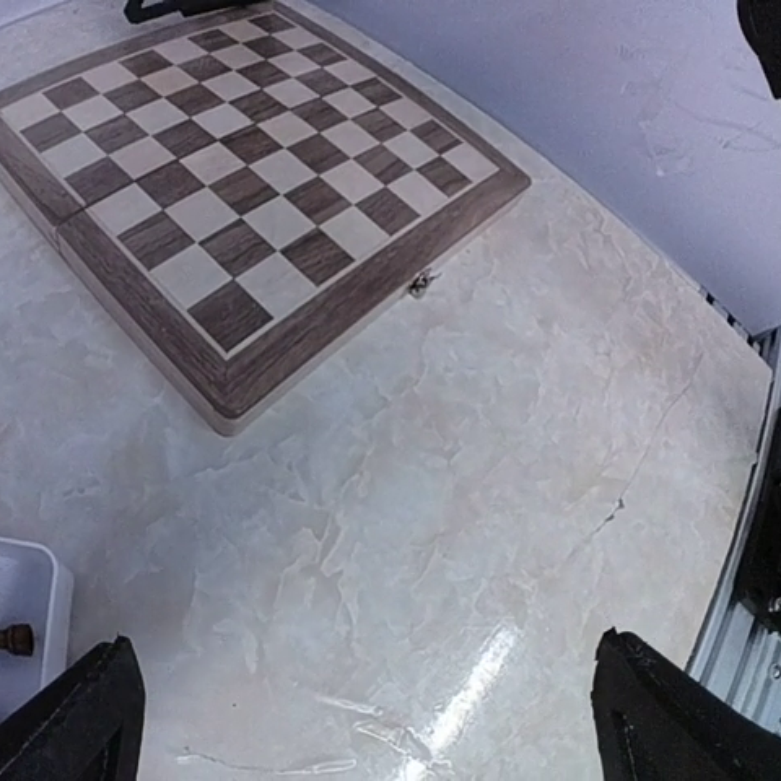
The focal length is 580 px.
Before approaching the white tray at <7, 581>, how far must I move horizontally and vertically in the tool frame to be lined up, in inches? It's 5.9 inches left and 3.0 inches down in the gripper's frame.
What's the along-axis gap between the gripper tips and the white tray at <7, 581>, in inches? Something like 3.4 inches.
